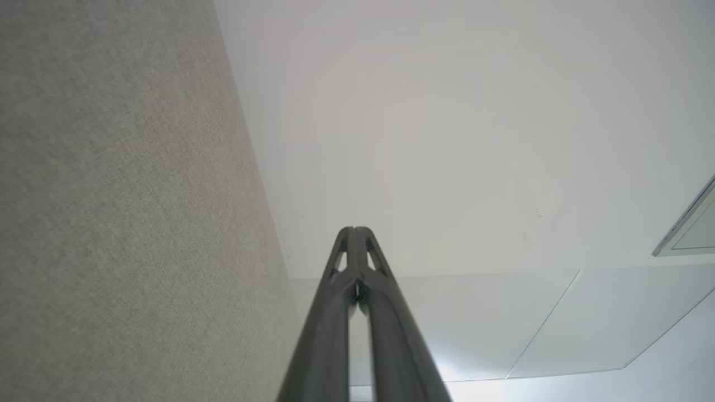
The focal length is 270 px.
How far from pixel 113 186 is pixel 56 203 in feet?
0.117

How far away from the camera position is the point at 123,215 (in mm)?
175

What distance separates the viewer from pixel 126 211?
0.178 metres

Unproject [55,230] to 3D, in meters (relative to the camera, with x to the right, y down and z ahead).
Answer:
(-0.154, 0.020, 0.133)

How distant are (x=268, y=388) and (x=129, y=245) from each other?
306mm

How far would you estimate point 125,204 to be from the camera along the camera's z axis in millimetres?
177

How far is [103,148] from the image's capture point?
0.163 meters

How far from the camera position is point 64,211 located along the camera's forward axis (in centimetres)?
13.8

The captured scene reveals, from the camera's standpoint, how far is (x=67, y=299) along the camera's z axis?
135mm

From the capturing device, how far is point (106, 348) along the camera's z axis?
0.154 metres

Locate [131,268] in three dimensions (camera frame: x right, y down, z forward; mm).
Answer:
(-149, 51, 178)

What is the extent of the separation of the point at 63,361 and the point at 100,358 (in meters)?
0.022

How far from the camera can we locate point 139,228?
187 millimetres

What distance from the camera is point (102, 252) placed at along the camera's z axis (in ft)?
0.518

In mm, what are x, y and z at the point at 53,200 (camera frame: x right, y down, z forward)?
(-155, 5, 133)
